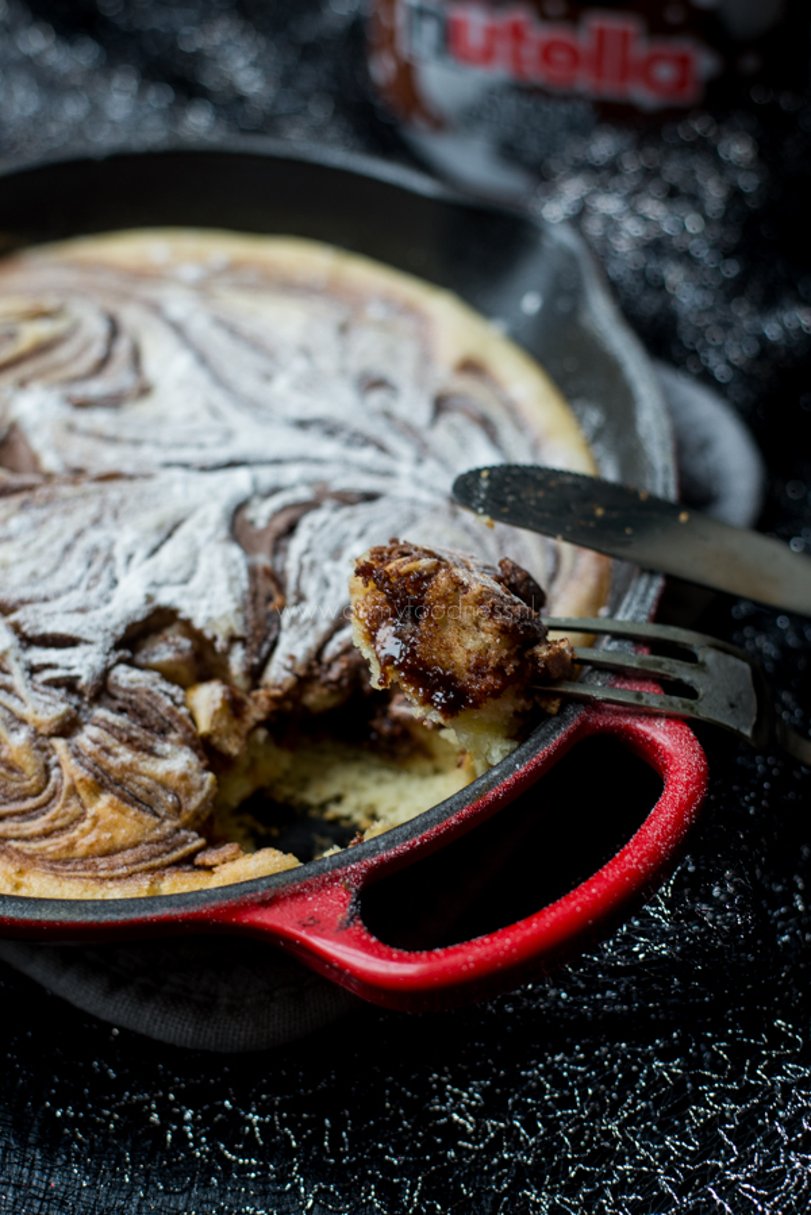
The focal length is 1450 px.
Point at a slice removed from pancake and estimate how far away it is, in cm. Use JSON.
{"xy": [456, 639], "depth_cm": 32.0}
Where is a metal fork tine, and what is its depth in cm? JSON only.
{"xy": [641, 633], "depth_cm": 33.1}
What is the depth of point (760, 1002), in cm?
35.2
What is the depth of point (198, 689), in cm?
36.4
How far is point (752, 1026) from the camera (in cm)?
34.9
